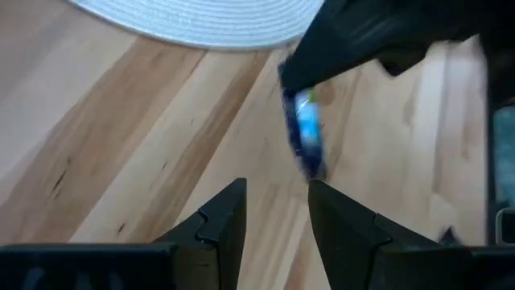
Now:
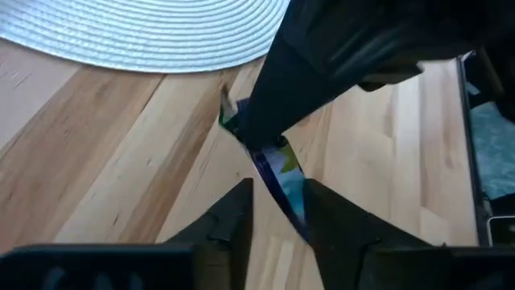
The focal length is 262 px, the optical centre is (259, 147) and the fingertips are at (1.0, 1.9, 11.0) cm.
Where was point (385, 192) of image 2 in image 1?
[399, 176]
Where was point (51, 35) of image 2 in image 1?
[119, 6]
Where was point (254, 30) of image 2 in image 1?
[288, 13]
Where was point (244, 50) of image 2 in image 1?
[278, 30]
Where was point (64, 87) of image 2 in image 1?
[125, 54]
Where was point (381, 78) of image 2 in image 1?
[395, 58]
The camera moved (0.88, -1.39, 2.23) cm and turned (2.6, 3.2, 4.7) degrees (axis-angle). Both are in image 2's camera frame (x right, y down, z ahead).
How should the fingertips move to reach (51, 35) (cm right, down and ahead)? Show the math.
Match in image 1: (119, 6)
Lens distortion: small
Corrected for the turn = (119, 6) rotated by (-2.6, -3.2, -4.7) degrees = (92, 29)
Shift in x = 92 - 51 = 41 px
Pixels from centre = 92 - 259 = -167 px
Depth = (focal length * move right - pixels from centre * move ahead) / shift = (262 * 0.88 - (-167) * 2.23) / 41 = (230.56 - (-372.41)) / 41 = 602.97 / 41 = 14.7 cm
Right of the camera: about -11.8 cm
Down from the camera: about -6.4 cm
From the fingertips = (right, down, depth) - fingertips = (-11.8, -6.4, 14.7) - (1.0, 1.9, 11.0) = (-12.8, -8.3, 3.7) cm
Would closing now pinch that exact spot? no
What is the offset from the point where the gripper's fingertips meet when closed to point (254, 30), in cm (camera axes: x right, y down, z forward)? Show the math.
Match in image 1: (288, 13)
Lens distortion: small
Corrected for the turn = (288, 13) rotated by (-2.6, -3.2, -4.7) degrees = (263, 27)
Shift in x = 263 - 254 = 9 px, too small to triangulate
Depth by eye: about 23.7 cm
Right of the camera = (x - centre x) * depth / focal length = (254 - 259) * 23.7 / 262 = -0.5 cm
Down from the camera = (y - centre y) * depth / focal length = (30 - 147) * 23.7 / 262 = -10.6 cm
From the fingertips = (right, down, depth) - fingertips = (-0.5, -10.6, 23.7) - (1.0, 1.9, 11.0) = (-1.5, -12.5, 12.7) cm
Would closing now pinch that exact spot? no
